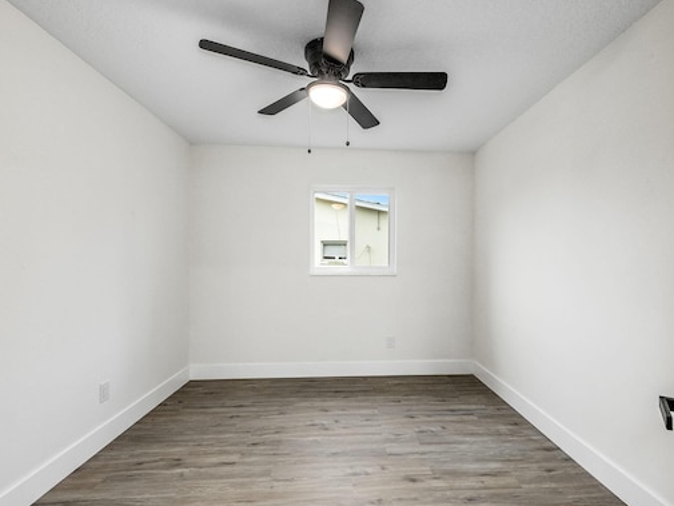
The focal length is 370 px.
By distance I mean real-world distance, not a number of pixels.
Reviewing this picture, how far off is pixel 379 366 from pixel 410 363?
0.33 metres

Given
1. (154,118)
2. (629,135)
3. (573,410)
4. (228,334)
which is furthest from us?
(228,334)

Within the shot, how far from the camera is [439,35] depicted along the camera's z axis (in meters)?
1.94

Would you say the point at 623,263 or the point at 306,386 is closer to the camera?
the point at 623,263

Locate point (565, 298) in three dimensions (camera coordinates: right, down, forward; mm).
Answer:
(1466, 292, 2245)

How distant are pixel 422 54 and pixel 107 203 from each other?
2.21 meters

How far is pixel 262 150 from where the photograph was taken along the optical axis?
12.9ft

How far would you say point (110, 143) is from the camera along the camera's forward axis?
2646 millimetres

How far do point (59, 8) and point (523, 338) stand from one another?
344cm

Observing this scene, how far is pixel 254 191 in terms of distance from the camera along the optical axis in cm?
394

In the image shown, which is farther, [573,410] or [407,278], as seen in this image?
[407,278]

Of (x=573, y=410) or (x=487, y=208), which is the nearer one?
(x=573, y=410)

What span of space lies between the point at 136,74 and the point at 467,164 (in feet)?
9.94

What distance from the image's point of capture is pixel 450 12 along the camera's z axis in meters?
1.76

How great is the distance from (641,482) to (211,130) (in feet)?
12.7

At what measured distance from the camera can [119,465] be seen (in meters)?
2.27

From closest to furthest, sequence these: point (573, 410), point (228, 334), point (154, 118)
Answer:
1. point (573, 410)
2. point (154, 118)
3. point (228, 334)

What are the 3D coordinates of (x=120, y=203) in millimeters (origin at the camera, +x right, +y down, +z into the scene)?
(-1495, -341, 2763)

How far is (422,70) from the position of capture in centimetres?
226

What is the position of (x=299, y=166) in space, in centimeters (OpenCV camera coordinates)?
(-37, -90, 395)

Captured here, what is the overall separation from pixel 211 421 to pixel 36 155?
2.01m

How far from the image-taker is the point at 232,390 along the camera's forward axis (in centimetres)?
351

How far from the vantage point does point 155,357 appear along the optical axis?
3.24 m
